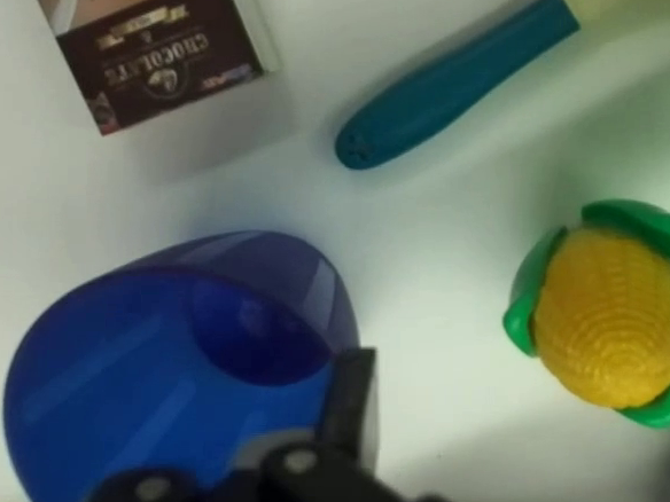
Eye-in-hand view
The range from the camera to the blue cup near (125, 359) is 23 cm.
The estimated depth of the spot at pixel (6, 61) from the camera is 25 cm.
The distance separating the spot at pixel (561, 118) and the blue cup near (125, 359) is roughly 14 cm.
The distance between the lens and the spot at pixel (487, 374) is 25 cm.
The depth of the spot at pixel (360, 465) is 13 cm.
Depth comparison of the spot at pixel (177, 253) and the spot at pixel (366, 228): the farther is the spot at pixel (366, 228).
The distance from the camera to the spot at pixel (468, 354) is 25 cm.
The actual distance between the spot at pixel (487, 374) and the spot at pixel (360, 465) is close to 14 cm.
